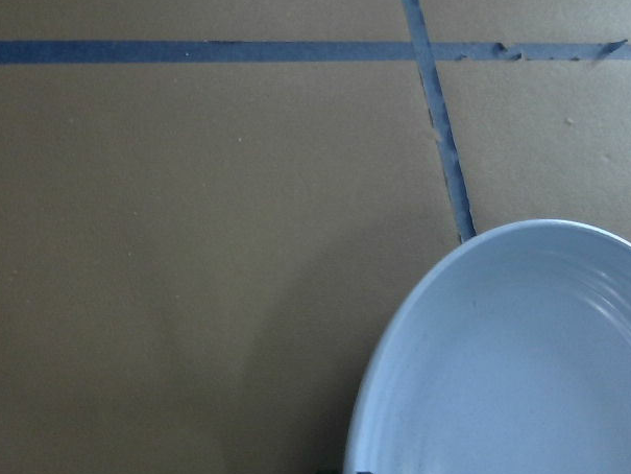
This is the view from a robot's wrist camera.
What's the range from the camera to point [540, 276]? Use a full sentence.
The camera depth at point [540, 276] is 212 mm.
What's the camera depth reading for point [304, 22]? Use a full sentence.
From the lens, point [304, 22] is about 220 mm away.
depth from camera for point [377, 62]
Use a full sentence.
In this image, the depth of point [377, 62] is roughly 228 mm.
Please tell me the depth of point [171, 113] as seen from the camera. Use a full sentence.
In camera coordinates, point [171, 113] has a depth of 192 mm.
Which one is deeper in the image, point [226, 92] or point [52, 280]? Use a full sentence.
Of point [52, 280] and point [226, 92], the one farther from the camera is point [226, 92].
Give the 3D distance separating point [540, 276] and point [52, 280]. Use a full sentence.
The straight-line distance between point [540, 276] and point [52, 280] is 194 mm.
